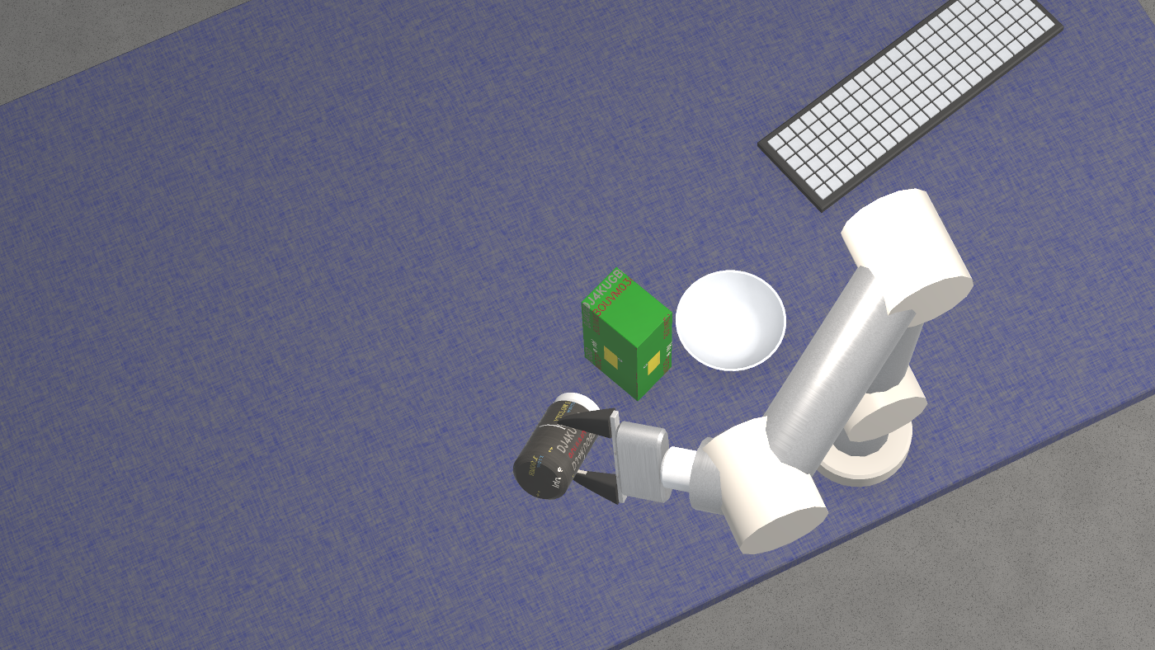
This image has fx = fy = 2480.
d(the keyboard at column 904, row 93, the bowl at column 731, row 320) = 0.40 m
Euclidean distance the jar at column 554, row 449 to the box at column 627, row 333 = 0.34 m
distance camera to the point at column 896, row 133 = 3.29 m
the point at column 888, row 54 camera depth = 3.34 m
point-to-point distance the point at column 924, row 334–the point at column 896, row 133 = 0.29 m
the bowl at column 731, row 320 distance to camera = 3.20 m
